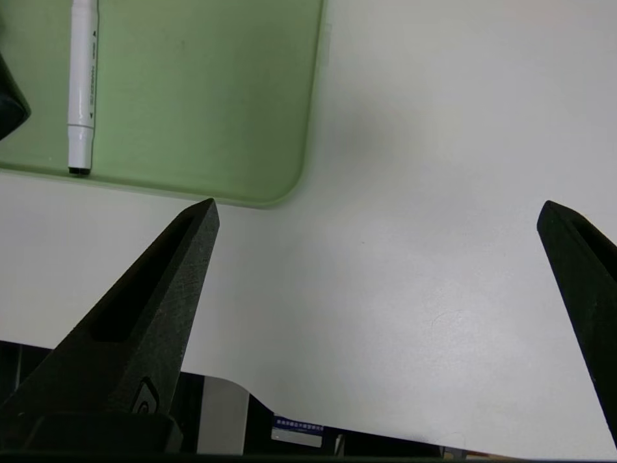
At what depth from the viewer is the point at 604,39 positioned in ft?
0.929

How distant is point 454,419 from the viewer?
0.319 metres

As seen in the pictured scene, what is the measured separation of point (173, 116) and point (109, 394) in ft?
0.991

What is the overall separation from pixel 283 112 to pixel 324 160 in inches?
1.88

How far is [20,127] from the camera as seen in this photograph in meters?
0.355

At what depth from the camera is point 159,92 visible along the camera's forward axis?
33.5cm

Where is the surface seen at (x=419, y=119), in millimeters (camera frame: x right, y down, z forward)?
(82, -83, 307)

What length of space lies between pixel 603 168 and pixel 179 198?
318 millimetres

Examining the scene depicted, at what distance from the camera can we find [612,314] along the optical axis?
0.080 meters

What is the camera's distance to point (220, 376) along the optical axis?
347mm

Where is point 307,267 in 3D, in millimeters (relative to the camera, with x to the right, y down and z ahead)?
(0, 28, 329)

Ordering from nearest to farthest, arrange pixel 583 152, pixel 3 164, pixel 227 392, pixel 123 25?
pixel 583 152 → pixel 123 25 → pixel 3 164 → pixel 227 392

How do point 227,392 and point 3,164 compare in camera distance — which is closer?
point 3,164

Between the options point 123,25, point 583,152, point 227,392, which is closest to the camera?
point 583,152

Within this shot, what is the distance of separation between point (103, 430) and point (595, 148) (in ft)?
1.117

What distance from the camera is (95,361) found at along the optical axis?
7.2cm

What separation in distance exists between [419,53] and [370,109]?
5.3 centimetres

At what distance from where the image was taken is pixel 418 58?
11.97 inches

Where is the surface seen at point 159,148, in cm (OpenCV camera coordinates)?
(-11.5, -6.5, 33.9)

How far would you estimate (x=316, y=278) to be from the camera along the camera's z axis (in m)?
0.328

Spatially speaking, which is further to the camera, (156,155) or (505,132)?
(156,155)

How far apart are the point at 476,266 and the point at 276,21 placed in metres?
0.238
